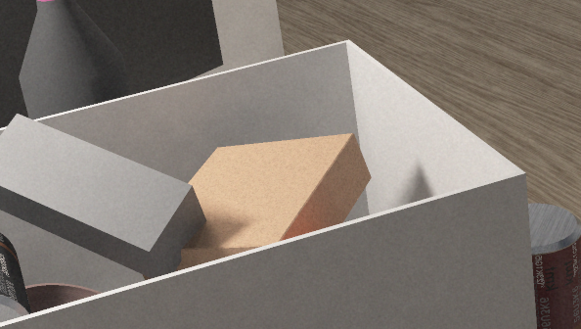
In camera coordinates, the spot at (x=353, y=232) has a depth of 69.1 cm.
The block seen at (x=91, y=197) is farther from the camera than the spot at (x=95, y=317) by 13.4 cm.
The front-to-back separation from the spot at (x=187, y=209) back to the spot at (x=87, y=252) is 17.8 cm.
